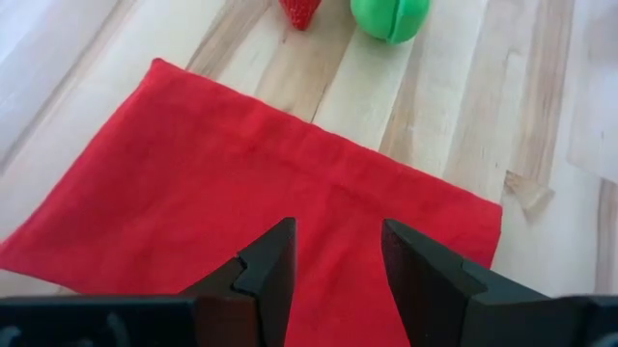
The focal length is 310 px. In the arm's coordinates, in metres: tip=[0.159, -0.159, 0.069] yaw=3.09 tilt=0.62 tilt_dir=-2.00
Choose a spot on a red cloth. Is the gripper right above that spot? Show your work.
Red cloth: pixel (261, 201)
Spot straight below the gripper: (293, 237)
Error right in the picture ≈ -0.021 m
Error up in the picture ≈ 0.020 m
Picture right, in the arm's axes = (cos(yaw), sin(yaw)) = (cos(3.09), sin(3.09)) = (-0.999, 0.052)
Picture up, in the arm's axes = (-sin(yaw), cos(yaw)) = (-0.052, -0.999)
Move = error right · picture right + error up · picture up = -0.021 · (-0.999, 0.052) + 0.020 · (-0.052, -0.999) = (0.020, -0.021) m
Target = tip + move = (0.159, -0.159) + (0.020, -0.021) = (0.179, -0.180) m
Distance to move = √(0.020² + (-0.021)²) = 0.029 m
Lined up (within 0.02 m)? 0.029 ≥ 0.02, so no
